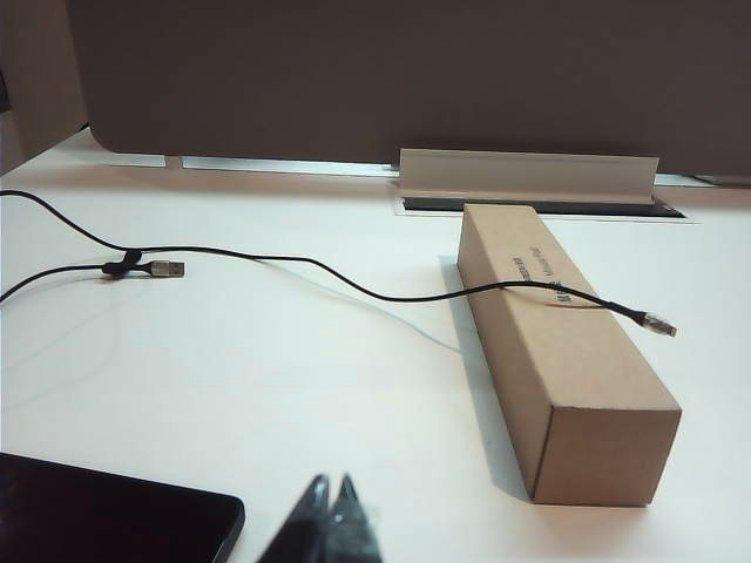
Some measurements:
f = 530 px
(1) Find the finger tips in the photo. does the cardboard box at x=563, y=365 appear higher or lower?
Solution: Higher
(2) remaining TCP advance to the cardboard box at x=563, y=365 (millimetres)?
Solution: 169 mm
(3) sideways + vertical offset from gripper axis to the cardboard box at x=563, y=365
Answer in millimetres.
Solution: Right: 105 mm, down: 101 mm
